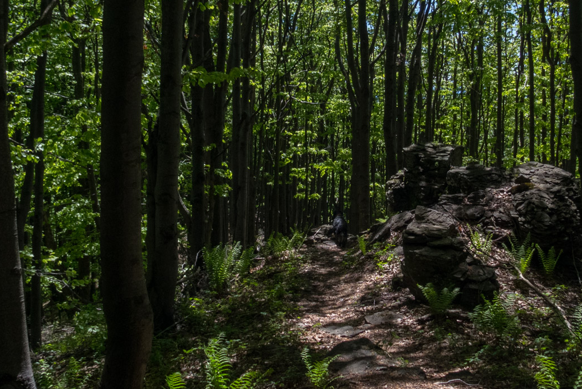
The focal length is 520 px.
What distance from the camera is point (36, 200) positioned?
11.5 metres

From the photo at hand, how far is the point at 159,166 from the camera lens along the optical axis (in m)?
6.89

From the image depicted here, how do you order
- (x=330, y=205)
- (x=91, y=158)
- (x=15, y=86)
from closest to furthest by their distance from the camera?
(x=91, y=158)
(x=15, y=86)
(x=330, y=205)

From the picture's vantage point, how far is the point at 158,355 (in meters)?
6.39

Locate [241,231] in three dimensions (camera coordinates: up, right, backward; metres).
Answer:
(-0.91, -1.26, -13.74)

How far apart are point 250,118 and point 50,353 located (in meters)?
6.81

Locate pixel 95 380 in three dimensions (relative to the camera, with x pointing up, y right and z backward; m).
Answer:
(-2.14, -2.27, -6.53)

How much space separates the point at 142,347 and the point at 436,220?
5968mm

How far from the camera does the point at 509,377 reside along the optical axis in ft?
16.7

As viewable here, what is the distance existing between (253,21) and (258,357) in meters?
9.04

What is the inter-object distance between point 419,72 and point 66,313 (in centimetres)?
1533

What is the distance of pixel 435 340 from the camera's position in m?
6.42

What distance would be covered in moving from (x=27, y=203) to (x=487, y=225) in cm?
895

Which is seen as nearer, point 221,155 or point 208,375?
point 208,375

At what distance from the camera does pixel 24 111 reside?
13495 mm

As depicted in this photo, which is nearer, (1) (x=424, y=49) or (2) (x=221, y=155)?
(2) (x=221, y=155)

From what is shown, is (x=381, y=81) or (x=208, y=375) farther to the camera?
(x=381, y=81)

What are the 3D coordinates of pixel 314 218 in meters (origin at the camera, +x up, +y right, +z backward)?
(-1.77, 2.02, -41.97)

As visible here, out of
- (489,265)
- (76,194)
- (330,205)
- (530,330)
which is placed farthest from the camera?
(330,205)

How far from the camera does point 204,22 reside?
9219 mm

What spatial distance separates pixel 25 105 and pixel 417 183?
10263 mm

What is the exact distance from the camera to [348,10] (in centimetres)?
1364

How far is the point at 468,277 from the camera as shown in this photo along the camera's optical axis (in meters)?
7.40
